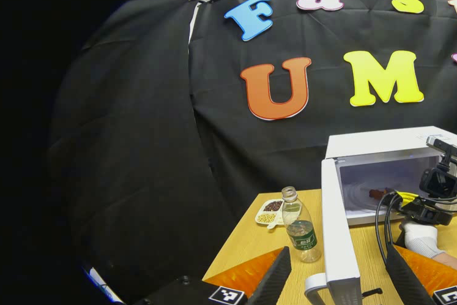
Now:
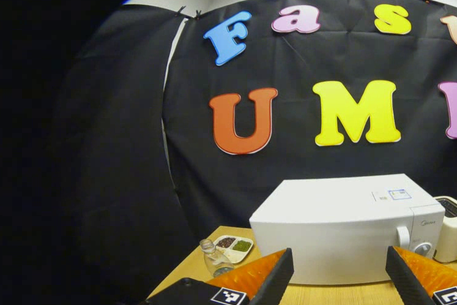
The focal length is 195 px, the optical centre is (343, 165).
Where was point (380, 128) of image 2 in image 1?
[406, 90]
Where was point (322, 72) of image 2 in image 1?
[350, 43]
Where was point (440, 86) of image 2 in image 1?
[453, 57]
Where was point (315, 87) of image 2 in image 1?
[346, 56]
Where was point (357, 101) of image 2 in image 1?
[384, 68]
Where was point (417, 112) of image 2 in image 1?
[436, 77]
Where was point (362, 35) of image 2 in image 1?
[382, 13]
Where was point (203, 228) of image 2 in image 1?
[239, 201]
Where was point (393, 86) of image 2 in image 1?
[413, 56]
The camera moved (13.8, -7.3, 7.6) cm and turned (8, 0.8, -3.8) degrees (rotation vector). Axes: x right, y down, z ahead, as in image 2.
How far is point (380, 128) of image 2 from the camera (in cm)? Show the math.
Match in image 1: (406, 90)
Lens distortion: too large to triangulate
Depth ≈ 73.5 cm
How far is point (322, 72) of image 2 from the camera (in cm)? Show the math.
Match in image 1: (350, 43)
Lens distortion: too large to triangulate
Depth ≈ 67.9 cm
